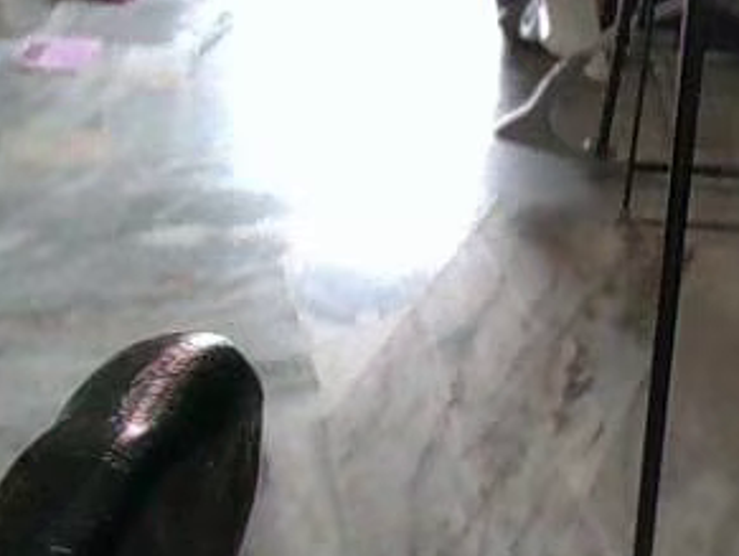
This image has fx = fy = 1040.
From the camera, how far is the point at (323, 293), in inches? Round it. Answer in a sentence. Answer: The estimated depth of the point at (323, 293) from the camera is 54 inches.
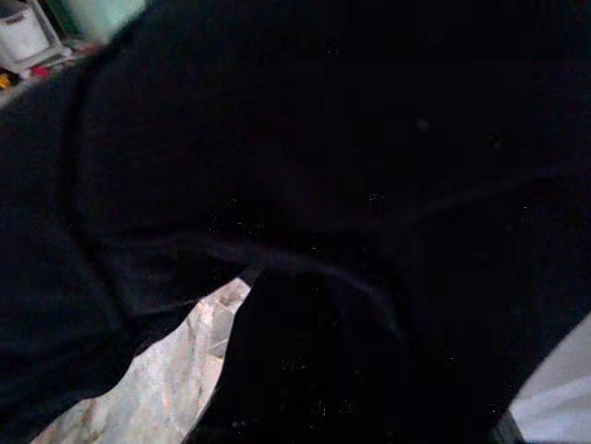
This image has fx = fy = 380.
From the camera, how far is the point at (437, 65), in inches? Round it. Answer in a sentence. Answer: The estimated depth of the point at (437, 65) from the camera is 2 inches.
